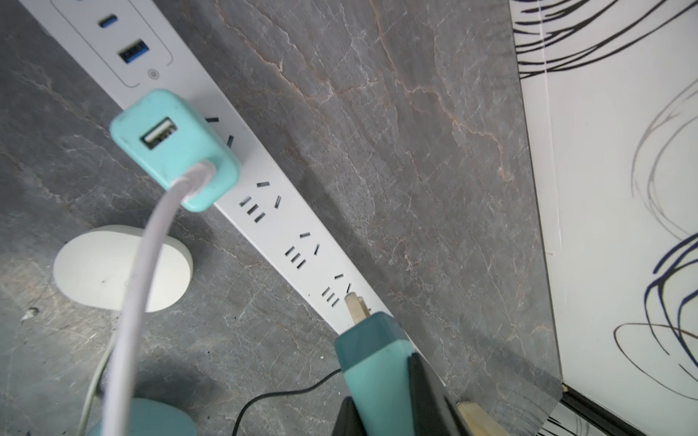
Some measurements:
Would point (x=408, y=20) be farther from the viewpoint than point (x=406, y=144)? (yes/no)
no
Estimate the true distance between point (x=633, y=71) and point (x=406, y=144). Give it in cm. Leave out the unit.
25.5
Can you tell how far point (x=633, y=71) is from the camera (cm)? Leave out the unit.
25.2
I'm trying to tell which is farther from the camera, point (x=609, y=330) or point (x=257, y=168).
point (x=609, y=330)
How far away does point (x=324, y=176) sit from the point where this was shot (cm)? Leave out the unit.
19.6
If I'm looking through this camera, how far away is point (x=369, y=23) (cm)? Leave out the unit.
16.8
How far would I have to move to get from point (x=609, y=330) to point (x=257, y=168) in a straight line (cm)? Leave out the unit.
50.3
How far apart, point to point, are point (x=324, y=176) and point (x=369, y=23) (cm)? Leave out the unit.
10.4
